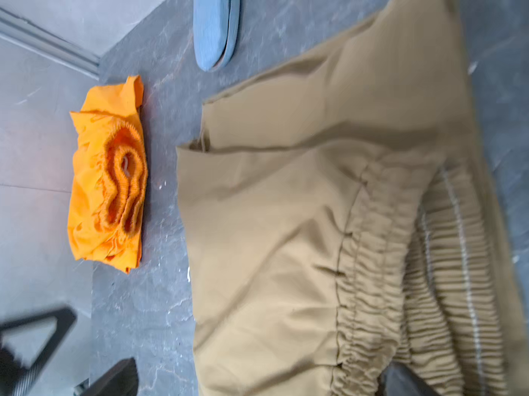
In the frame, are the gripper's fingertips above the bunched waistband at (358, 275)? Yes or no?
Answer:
no
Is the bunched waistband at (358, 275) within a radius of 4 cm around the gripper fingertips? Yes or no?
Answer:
no
